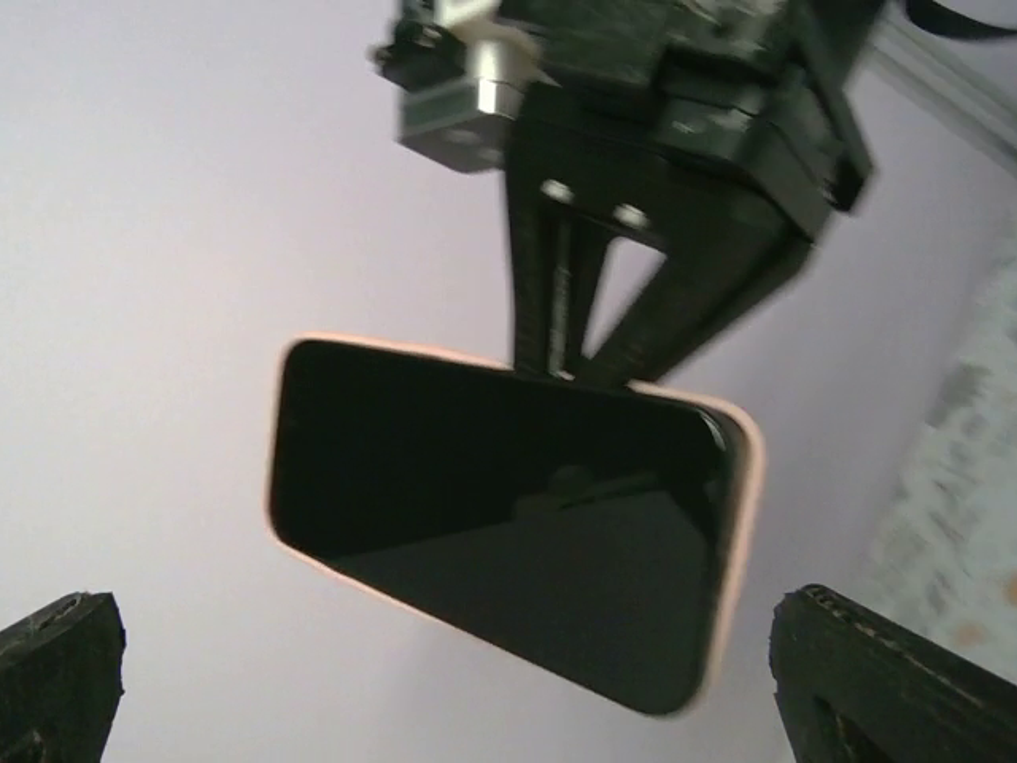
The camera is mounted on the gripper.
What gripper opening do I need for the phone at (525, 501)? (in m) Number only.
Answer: 0.070
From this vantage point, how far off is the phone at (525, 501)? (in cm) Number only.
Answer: 17.6
